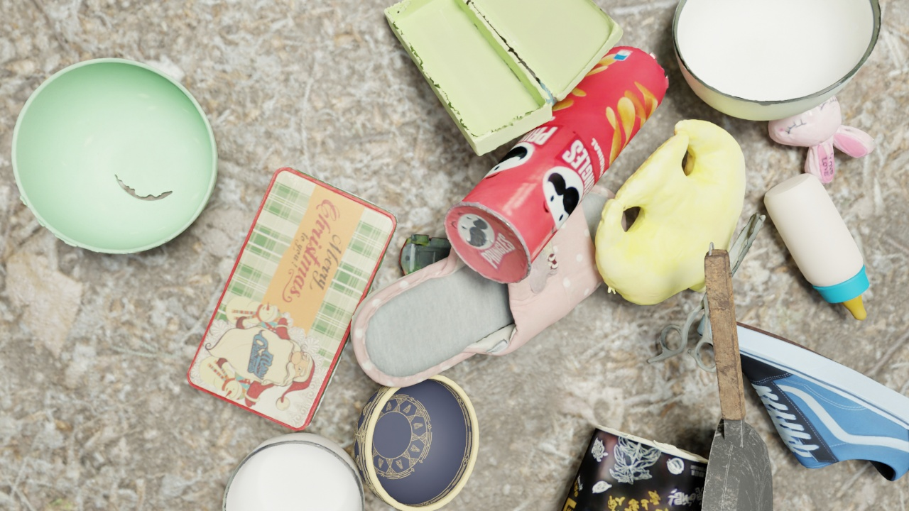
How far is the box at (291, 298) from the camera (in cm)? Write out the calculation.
Edge pixels: (341, 190), (246, 409)
True span parallel to the image plane ~ 20.6 cm
Span in the image = sqrt((341 - 246)**2 + (409 - 190)**2) = 239 px
Focal length ~ 650 px
Distance = focal length * true span / span in the image = 650 * 20.6 / 239 = 56.0 cm
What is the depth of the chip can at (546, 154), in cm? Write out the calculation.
Edge pixels: (662, 67), (466, 264)
True span parallel to the image plane ~ 21.9 cm
Span in the image = sqrt((662 - 466)**2 + (264 - 67)**2) = 278 px
Distance = focal length * true span / span in the image = 650 * 21.9 / 278 = 51.2 cm
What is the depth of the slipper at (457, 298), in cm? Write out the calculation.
Edge pixels: (355, 355), (594, 251)
True span parallel to the image plane ~ 21.6 cm
Span in the image = sqrt((594 - 355)**2 + (355 - 251)**2) = 261 px
Distance = focal length * true span / span in the image = 650 * 21.6 / 261 = 53.8 cm
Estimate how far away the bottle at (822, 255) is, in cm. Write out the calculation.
Edge pixels: (785, 180), (863, 319)
True span parallel to the image plane ~ 14.6 cm
Span in the image = sqrt((863 - 785)**2 + (319 - 180)**2) = 159 px
Distance = focal length * true span / span in the image = 650 * 14.6 / 159 = 59.7 cm
